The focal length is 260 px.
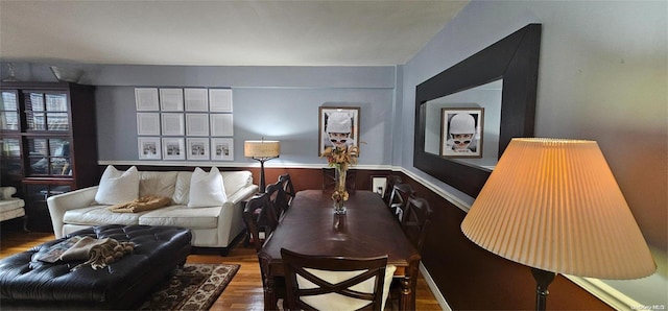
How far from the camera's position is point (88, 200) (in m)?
3.35

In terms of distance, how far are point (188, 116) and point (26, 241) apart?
252cm

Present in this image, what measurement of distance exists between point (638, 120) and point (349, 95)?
322 centimetres

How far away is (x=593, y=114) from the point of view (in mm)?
916

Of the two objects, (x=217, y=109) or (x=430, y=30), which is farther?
(x=217, y=109)

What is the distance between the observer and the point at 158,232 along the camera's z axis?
261cm

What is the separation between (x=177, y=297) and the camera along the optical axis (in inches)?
90.4

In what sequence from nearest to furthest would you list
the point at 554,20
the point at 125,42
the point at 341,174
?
the point at 554,20 → the point at 341,174 → the point at 125,42

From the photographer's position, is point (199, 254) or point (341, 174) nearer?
point (341, 174)

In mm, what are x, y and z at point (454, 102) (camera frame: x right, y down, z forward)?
(1007, -440, 2207)

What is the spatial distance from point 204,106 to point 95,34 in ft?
4.66

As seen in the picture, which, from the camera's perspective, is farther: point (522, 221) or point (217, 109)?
point (217, 109)

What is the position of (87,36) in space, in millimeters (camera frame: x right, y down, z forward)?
(-2459, -1190, 2631)

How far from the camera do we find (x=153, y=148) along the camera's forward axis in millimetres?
3939

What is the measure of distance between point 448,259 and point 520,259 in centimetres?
166

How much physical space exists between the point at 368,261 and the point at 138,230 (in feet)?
8.50

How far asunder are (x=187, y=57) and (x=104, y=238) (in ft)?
7.36

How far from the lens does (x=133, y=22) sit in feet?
7.44

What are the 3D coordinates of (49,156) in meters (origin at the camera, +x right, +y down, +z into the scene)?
(-3.87, 0.01, 3.60)

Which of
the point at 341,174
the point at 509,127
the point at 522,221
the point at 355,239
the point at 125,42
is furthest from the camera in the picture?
the point at 125,42

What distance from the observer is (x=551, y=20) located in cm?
112

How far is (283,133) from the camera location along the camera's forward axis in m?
3.90

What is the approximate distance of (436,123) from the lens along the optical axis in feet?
8.14
